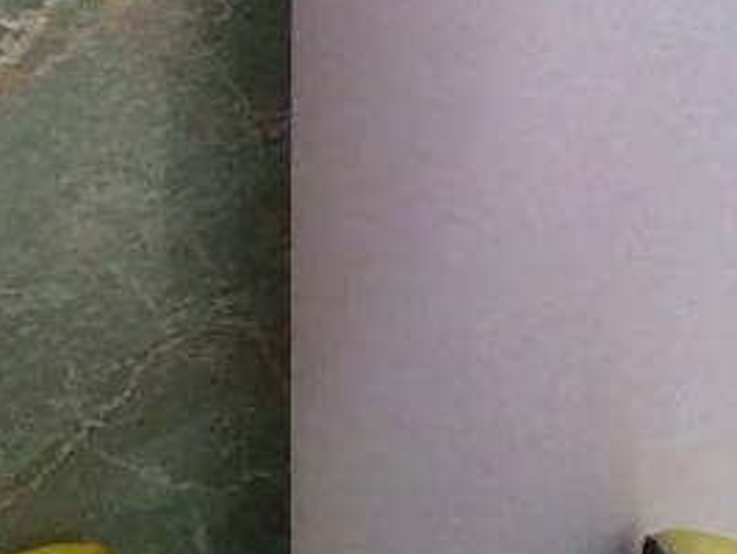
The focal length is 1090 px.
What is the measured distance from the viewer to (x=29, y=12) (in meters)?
0.085

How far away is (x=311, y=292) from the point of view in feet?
0.321

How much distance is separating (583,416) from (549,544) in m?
0.012

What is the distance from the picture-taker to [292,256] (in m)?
0.100

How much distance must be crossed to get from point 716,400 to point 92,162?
2.74 inches

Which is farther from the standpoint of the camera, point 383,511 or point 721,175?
point 721,175

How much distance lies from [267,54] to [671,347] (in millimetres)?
51

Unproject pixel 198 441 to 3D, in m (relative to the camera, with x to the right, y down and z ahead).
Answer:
(-0.015, 0.014, 0.099)

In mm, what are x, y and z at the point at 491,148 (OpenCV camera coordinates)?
(11, -12, 97)

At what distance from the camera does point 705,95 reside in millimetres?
114

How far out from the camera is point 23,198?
0.285ft

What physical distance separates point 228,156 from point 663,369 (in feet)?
0.162

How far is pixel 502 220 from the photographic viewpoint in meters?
0.098

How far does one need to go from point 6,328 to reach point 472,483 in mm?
42

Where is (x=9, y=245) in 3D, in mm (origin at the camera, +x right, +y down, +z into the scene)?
(-29, -3, 87)

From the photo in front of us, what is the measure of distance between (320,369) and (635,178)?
1.46 inches

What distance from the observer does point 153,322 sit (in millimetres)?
94

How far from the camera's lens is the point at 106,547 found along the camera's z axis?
9.6 centimetres

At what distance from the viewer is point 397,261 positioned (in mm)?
95
